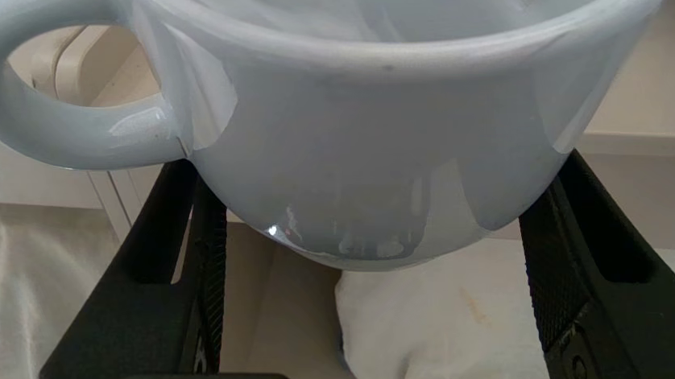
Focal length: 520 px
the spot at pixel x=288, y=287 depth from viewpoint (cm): 79.0
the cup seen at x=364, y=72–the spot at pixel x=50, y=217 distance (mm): 650
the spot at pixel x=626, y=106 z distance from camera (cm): 29.5
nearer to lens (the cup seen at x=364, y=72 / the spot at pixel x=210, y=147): cup seen at x=364, y=72
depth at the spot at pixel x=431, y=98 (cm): 6.2
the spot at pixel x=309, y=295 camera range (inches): 30.8
